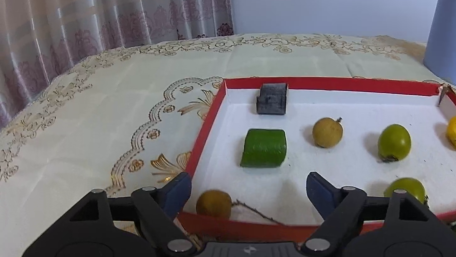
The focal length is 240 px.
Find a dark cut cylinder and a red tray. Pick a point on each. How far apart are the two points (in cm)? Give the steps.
Dark cut cylinder: pixel (272, 99), depth ≈ 25.6 cm
Red tray: pixel (345, 85), depth ≈ 27.6 cm
Difference in the image plane ≈ 9.8 cm
Depth difference = 27.6 - 25.6 = 2.0 cm
Straight-line distance = √(difference in the image plane² + depth difference²) = √(9.8² + 2.0²) = 10.0 cm
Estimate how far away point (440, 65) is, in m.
0.347
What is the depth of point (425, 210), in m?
0.067
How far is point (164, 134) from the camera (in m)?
0.262
